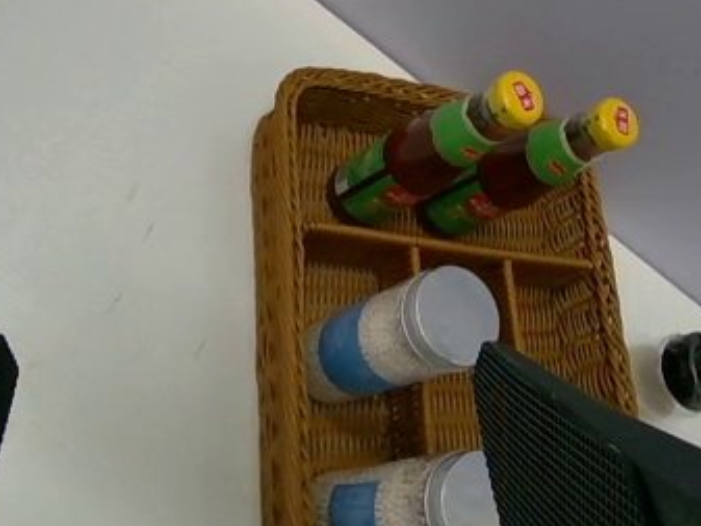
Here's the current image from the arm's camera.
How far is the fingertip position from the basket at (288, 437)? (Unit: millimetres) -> 360 millimetres
